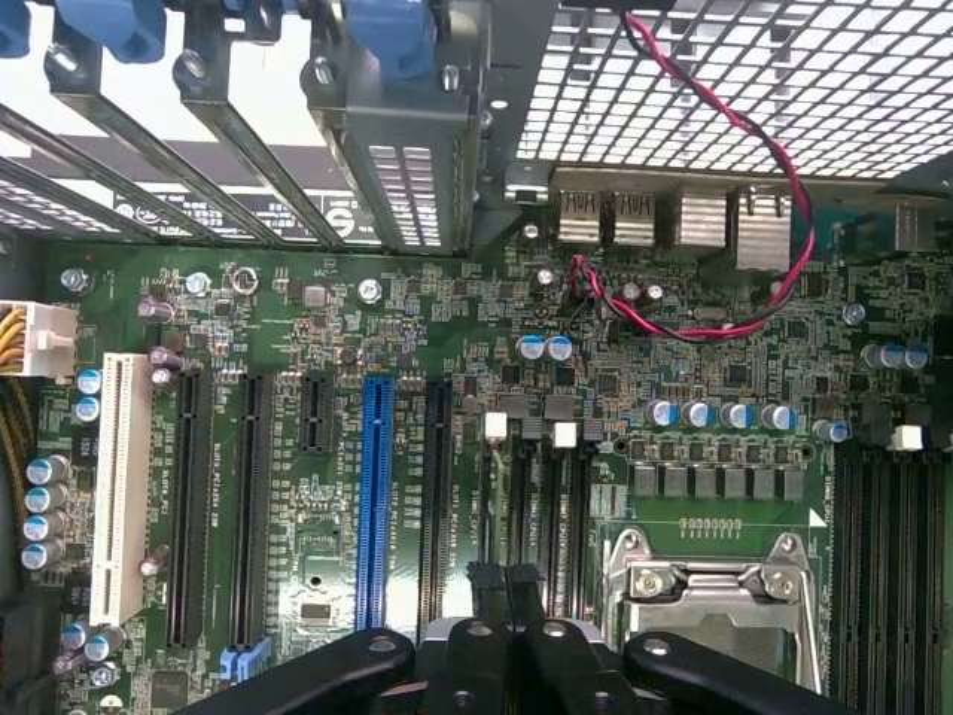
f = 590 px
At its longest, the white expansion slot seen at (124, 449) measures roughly 84 mm.
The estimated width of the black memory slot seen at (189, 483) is 12 mm.
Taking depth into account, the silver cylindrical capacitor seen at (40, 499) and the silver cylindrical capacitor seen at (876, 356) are 284 mm apart.
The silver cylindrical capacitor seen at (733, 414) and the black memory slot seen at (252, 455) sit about 162 mm from each other.
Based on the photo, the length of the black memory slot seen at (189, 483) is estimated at 89 mm.
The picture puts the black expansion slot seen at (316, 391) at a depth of 193 mm.
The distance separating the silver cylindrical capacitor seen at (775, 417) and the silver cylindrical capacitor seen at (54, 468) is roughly 240 mm.
